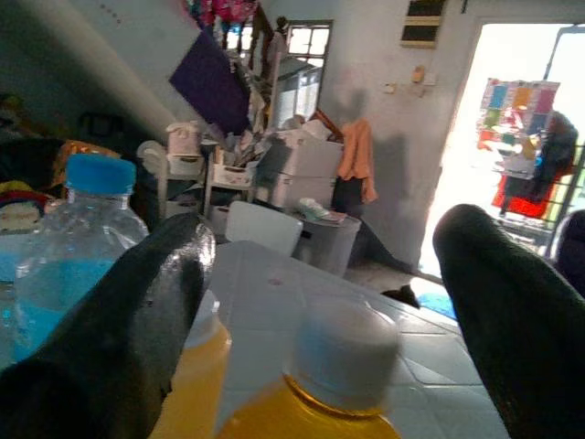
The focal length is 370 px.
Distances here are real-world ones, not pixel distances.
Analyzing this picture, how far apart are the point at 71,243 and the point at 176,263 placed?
0.374 feet

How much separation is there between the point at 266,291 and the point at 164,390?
1.756 ft

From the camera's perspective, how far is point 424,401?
390 mm

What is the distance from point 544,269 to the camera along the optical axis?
6.9 centimetres

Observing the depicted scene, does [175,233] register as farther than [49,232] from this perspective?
No

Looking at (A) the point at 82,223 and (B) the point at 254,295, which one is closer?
(A) the point at 82,223

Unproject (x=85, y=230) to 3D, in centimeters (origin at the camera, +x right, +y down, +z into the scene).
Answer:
(-9.1, 0.7, 16.2)

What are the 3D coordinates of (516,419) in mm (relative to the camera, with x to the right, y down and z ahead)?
(43, 39, 70)

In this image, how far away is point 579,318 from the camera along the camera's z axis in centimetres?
6.1

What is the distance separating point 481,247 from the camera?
8.0 centimetres

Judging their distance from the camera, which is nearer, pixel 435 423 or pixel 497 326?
pixel 497 326

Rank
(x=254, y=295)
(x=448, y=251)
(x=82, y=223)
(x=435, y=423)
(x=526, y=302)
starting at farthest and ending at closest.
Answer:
(x=254, y=295) → (x=435, y=423) → (x=82, y=223) → (x=448, y=251) → (x=526, y=302)

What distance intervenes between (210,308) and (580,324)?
0.344ft

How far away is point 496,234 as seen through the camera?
0.080 metres

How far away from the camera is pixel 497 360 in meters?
0.072

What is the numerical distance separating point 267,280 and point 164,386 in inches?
22.90

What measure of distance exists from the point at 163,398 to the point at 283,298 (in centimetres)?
52.0

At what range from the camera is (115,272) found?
0.068 meters

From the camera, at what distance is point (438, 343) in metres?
0.529

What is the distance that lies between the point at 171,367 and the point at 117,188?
12.1 cm

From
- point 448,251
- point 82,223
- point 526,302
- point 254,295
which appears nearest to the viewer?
point 526,302

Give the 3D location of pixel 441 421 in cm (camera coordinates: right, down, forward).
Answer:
(14.9, 20.5, 36.6)

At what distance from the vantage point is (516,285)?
0.069m
